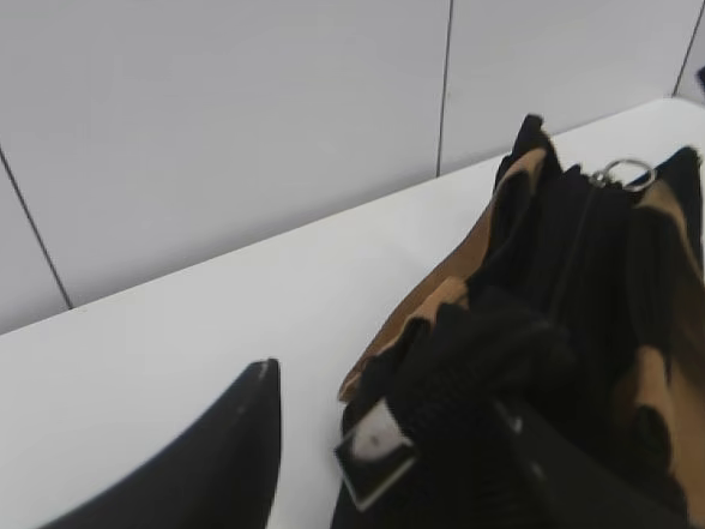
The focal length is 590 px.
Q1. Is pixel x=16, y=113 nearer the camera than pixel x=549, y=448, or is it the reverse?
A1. pixel x=549, y=448

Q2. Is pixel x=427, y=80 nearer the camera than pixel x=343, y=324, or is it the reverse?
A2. pixel x=343, y=324

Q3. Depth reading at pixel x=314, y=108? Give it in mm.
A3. around 523 mm

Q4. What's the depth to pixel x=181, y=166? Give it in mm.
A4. around 485 mm

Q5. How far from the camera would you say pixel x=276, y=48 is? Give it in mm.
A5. around 471 mm

